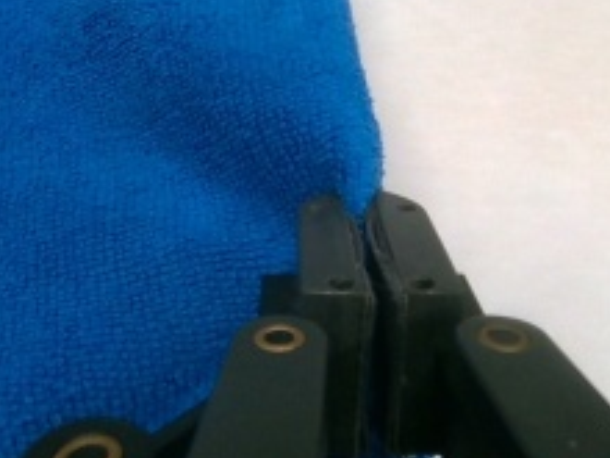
Estimate depth: the point at <131, 187>.
Options: 128 mm | 70 mm
Answer: 128 mm
Estimate the distance from the camera to the point at <59, 414>.
Options: 100 mm | 219 mm | 46 mm | 21 mm
Answer: 100 mm
Farther one, the point at <414, 56> or the point at <101, 84>?
Options: the point at <101, 84> | the point at <414, 56>
Answer: the point at <414, 56>
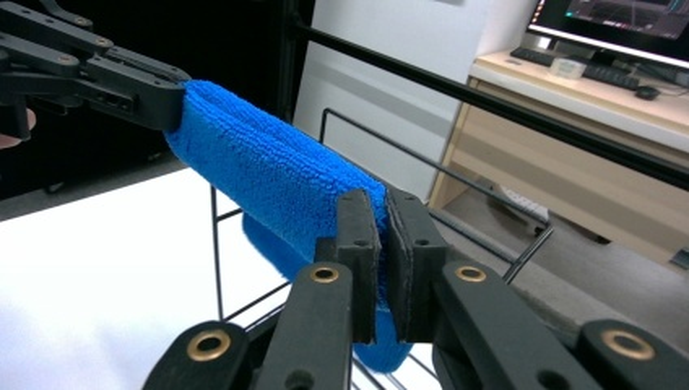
Estimate depth: the point at <337, 41>.
Options: 261 mm | 754 mm | 443 mm | 1282 mm
Answer: 1282 mm
Estimate the distance from the camera to the point at <23, 312>.
Options: 384 mm | 208 mm
Answer: 384 mm
Farther one, the point at <124, 285> or the point at <634, 80>?
Options: the point at <634, 80> | the point at <124, 285>
Answer: the point at <634, 80>
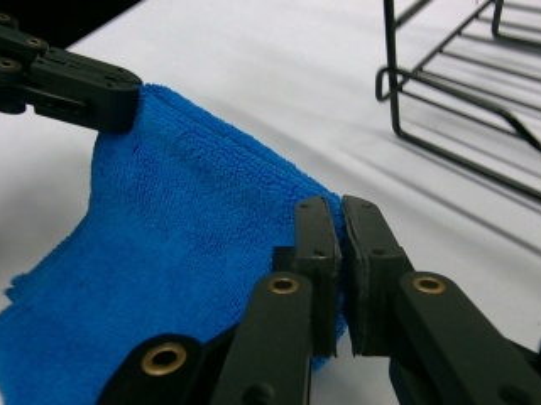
Estimate depth: the point at <344, 355>.
Options: 43 mm | 98 mm | 149 mm | 65 mm
Answer: 149 mm
Estimate the distance from the camera to the point at <484, 37>.
Options: 1820 mm | 918 mm | 233 mm | 463 mm
Answer: 233 mm
Farther one, the point at <60, 193> or the point at <516, 142>?
Options: the point at <60, 193> | the point at <516, 142>
Answer: the point at <60, 193>
